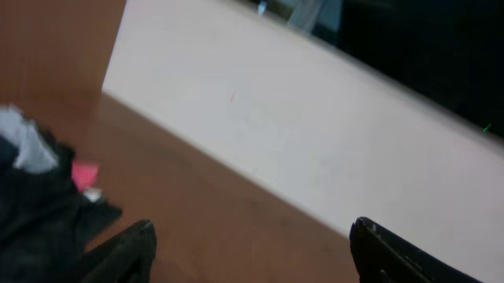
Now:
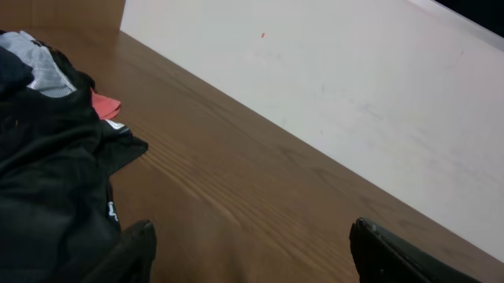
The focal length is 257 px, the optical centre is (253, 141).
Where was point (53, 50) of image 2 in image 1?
[38, 128]
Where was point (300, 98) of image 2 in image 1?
[266, 152]
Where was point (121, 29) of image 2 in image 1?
[103, 90]
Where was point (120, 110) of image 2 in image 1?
[98, 175]
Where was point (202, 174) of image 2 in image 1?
[171, 235]
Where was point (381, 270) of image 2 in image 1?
on the gripper
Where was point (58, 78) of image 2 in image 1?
[42, 154]
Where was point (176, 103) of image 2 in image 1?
[151, 163]
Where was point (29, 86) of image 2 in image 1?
[15, 164]
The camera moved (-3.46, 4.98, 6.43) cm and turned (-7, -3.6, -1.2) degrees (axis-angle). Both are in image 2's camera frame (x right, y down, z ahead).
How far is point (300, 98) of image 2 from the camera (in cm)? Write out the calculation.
Match in image 1: (266, 152)
Lens distortion: small
With the camera's turn undone = (266, 152) rotated by (7, 3.6, 1.2) degrees = (282, 121)
Shift in y = 121 − 98 = 23 px
Pixels from centre = 121 − 141 = -20 px
Depth = (focal length × move down − pixels from centre × move ahead) ÷ shift = (257 × 4.98 − (-20) × 6.43) ÷ 23 = (1279.86 − (-128.6)) ÷ 23 = 1408.46 ÷ 23 = 61.2 cm
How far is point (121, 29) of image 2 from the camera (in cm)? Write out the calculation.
Match in image 1: (103, 90)
Lens distortion: small
With the camera's turn undone = (103, 90) rotated by (7, 3.6, 1.2) degrees = (121, 56)
Shift in y = 56 − 29 = 27 px
Pixels from centre = 56 − 141 = -85 px
Depth = (focal length × move down − pixels from centre × move ahead) ÷ shift = (257 × 4.98 − (-85) × 6.43) ÷ 27 = (1279.86 − (-546.55)) ÷ 27 = 1826.41 ÷ 27 = 67.6 cm
